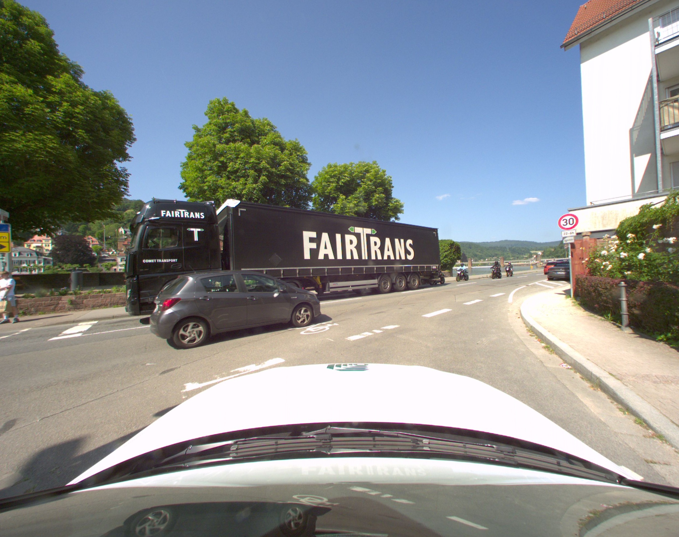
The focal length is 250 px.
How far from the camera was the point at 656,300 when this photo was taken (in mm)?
4041

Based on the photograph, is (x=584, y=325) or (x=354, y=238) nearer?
(x=584, y=325)

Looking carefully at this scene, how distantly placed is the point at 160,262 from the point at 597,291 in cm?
1169

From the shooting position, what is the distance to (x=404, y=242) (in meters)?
15.0

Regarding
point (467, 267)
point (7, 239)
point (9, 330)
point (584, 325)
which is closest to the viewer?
point (584, 325)

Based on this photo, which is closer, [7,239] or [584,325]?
[584,325]

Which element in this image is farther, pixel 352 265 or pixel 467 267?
pixel 467 267

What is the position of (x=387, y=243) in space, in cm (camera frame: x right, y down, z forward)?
(243, -129, 1433)

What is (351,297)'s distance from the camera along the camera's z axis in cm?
1225

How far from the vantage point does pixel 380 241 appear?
14.0m

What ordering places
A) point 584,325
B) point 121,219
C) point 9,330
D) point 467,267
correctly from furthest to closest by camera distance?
point 467,267 > point 121,219 > point 9,330 > point 584,325

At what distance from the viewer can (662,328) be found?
163 inches

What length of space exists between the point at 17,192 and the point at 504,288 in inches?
956

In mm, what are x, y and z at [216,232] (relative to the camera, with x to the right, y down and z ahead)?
(-4504, -1192, 8929)

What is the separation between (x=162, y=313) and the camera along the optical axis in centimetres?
471

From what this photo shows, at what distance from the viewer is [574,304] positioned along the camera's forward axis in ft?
25.1

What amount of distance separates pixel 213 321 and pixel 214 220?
5.01 meters

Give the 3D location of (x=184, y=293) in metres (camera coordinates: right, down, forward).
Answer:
(-3.24, 0.52, 5.16)

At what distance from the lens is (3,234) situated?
9683 millimetres

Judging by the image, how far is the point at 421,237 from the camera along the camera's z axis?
53.5 feet

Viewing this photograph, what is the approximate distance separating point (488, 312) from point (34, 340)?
12006 millimetres

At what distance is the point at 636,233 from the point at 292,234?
11.1 metres

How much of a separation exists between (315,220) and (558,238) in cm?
946
